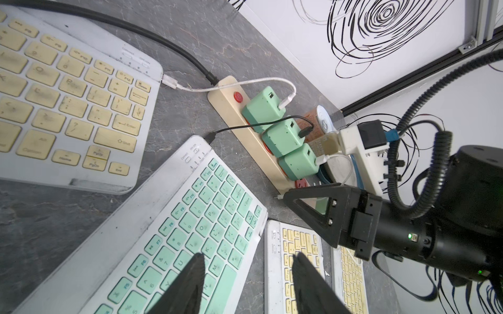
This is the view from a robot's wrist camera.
> how far till the fingertips are even with the power strip
18.6 centimeters
> how far till the fingertips are even with the green charger at (261, 111)
16.4 centimeters
> Does the direction the gripper faces take it within 4 centimeters of the power strip? (Y/N)
N
> For alignment with the green charger at (261, 111), what lateral step should the arm take?
right: 1.4 centimeters
> On the wrist camera, does the arm need to shift up or down to be pointed dead at the green charger at (261, 111)?
up
